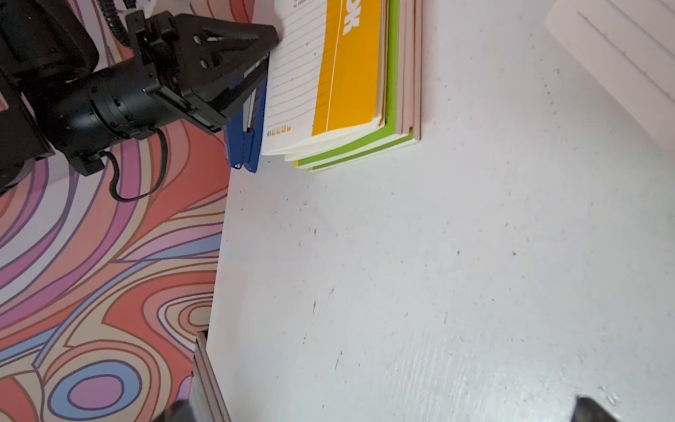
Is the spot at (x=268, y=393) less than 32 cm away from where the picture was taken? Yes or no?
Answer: No.
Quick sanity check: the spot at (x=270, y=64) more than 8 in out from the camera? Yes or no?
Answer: Yes.
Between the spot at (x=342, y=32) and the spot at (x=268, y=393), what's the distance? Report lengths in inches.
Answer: ~13.9 in.
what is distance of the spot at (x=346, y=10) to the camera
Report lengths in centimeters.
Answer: ~28.0 cm.
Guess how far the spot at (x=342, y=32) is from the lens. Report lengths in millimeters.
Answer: ~282 mm.
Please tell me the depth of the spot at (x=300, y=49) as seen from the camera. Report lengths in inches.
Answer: ~12.9 in.
